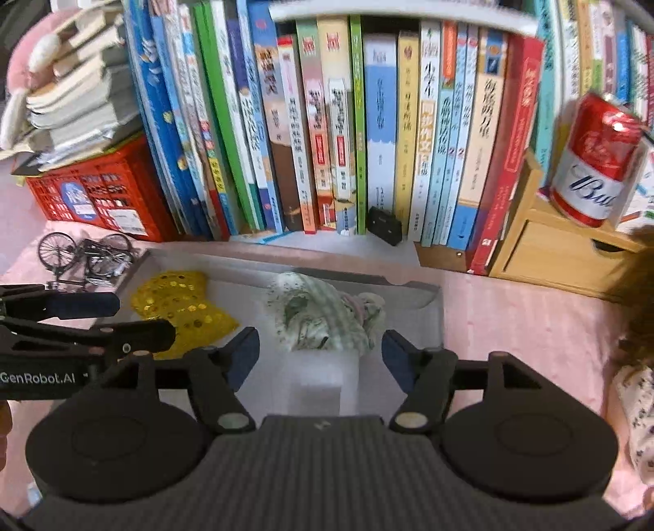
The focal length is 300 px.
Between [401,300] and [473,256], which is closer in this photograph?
[401,300]

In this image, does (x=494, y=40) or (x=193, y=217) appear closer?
(x=494, y=40)

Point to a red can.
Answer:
(597, 172)

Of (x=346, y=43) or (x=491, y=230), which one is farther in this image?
(x=491, y=230)

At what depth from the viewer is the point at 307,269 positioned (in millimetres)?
268

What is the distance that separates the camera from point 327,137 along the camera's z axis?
268 millimetres

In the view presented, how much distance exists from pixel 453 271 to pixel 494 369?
0.805 feet

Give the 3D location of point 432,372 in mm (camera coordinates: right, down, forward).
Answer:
(30, 31, 77)

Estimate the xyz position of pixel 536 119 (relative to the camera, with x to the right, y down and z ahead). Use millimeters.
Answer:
(187, -123, 198)

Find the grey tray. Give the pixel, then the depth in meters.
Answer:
(435,311), 0.236 meters

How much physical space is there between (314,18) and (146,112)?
0.184 meters

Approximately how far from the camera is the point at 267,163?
0.958 ft

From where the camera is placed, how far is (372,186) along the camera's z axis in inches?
11.99

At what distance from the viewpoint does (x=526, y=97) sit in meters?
0.158

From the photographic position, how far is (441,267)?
30.6 centimetres

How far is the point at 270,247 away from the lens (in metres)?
0.341

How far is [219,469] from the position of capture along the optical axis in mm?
41

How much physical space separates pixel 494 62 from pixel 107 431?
290mm

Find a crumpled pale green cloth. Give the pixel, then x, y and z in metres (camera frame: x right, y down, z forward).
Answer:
(327,315), at (0.003, 0.033, 0.180)

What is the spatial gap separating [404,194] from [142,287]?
276 millimetres
